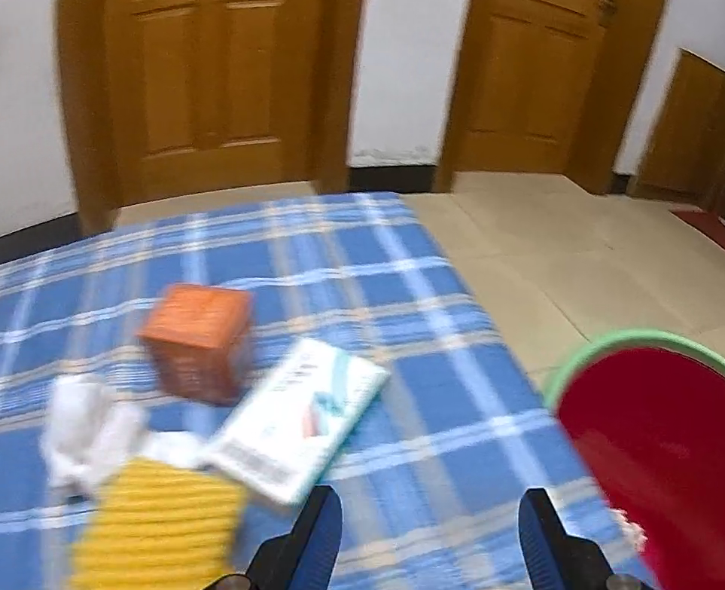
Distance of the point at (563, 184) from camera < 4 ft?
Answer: No
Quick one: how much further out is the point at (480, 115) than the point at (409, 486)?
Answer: That's about 5.6 ft.
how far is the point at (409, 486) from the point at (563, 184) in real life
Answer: Close to 7.4 ft.
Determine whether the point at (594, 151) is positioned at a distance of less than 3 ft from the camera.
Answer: No
